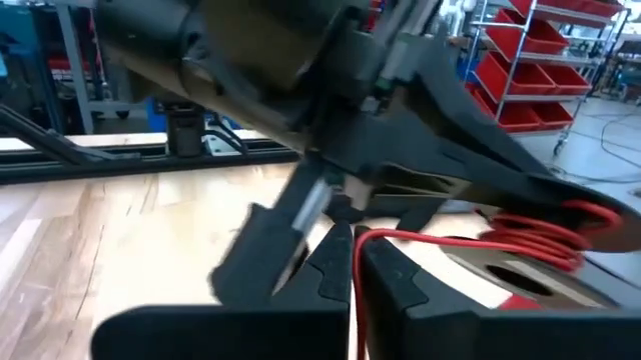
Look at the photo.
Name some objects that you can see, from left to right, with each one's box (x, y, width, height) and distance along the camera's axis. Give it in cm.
1. metal shelving rack: [48, 0, 96, 134], 188.7 cm
2. red plastic bin: [476, 52, 80, 49], 269.1 cm
3. red plastic bin: [486, 9, 83, 52], 258.3 cm
4. red plastic bin: [530, 103, 43, 27], 307.4 cm
5. red plastic bin: [541, 65, 50, 30], 295.5 cm

